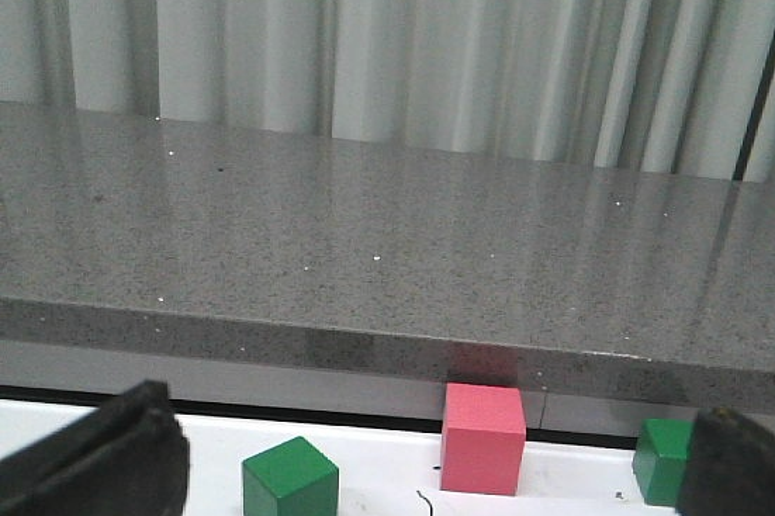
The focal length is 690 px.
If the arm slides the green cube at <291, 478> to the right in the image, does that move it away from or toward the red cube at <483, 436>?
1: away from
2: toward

2

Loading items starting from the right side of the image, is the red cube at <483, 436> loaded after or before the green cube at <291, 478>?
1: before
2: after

1

